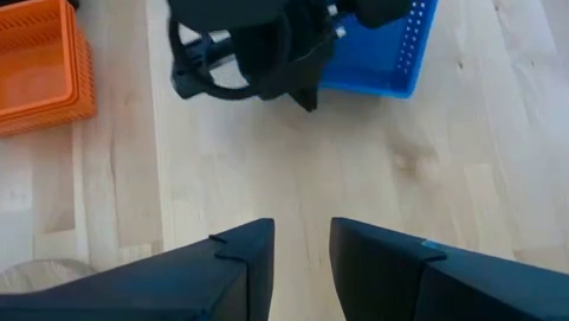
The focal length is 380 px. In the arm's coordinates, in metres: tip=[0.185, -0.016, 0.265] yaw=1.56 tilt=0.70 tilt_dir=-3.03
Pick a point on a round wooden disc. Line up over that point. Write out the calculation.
Round wooden disc: at (37, 275)
Spot straight below the gripper: (310, 290)
Error right in the image ≈ -0.253 m
Error up in the image ≈ 0.012 m
Image right, in the arm's axes = (cos(yaw), sin(yaw)) = (cos(1.56), sin(1.56)) = (0.011, 1.000)
Image up, in the arm's axes = (-sin(yaw), cos(yaw)) = (-1.000, 0.011)
Move = error right × image right + error up × image up = -0.253 × (0.011, 1.000) + 0.012 × (-1.000, 0.011) = (-0.015, -0.253) m
Target = tip + move = (0.185, -0.016) + (-0.015, -0.253) = (0.170, -0.269) m
Distance to move = √((-0.015)² + (-0.253)²) = 0.253 m
Lined up before moving (within 0.02 m)? 0.253 ≥ 0.02, so no
